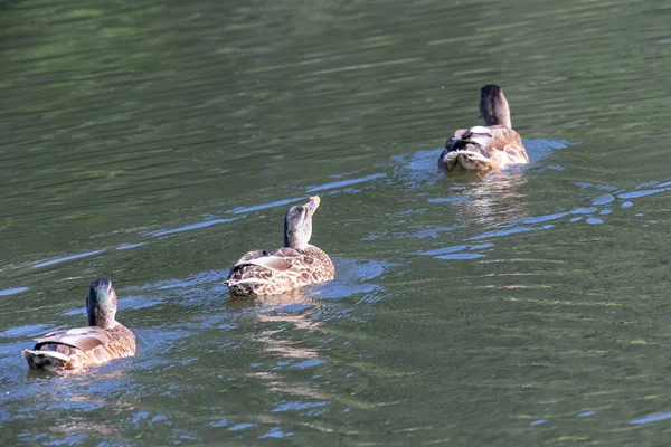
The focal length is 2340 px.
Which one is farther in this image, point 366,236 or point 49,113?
point 49,113

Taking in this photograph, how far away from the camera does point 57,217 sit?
27062 mm

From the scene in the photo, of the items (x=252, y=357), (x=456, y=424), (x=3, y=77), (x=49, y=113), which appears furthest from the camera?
(x=3, y=77)

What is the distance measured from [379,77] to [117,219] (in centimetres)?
1309

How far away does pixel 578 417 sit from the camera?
13.7 m

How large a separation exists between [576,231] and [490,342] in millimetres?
4730

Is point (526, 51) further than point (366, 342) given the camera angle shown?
Yes

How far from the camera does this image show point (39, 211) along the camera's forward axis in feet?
90.8

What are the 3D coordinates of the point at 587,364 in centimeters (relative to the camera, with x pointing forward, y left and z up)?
(1520, -164, -92)

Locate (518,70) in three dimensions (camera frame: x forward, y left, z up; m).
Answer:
(37.50, -2.93, 2.44)

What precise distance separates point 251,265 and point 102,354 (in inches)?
104

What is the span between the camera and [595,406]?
1401cm

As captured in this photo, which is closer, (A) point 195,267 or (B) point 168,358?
(B) point 168,358

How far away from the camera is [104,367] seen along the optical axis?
17.4 metres

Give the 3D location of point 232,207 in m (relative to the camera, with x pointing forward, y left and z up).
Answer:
(25.83, 1.14, 0.18)

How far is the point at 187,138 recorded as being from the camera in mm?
34031

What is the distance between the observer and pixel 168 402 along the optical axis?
15383 mm

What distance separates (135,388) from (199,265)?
5876mm

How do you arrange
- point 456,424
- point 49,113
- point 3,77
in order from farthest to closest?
point 3,77 > point 49,113 > point 456,424

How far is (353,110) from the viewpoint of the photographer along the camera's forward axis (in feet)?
114

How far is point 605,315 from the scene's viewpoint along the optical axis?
661 inches

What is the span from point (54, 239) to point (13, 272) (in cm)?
224

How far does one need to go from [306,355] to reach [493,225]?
5841 millimetres
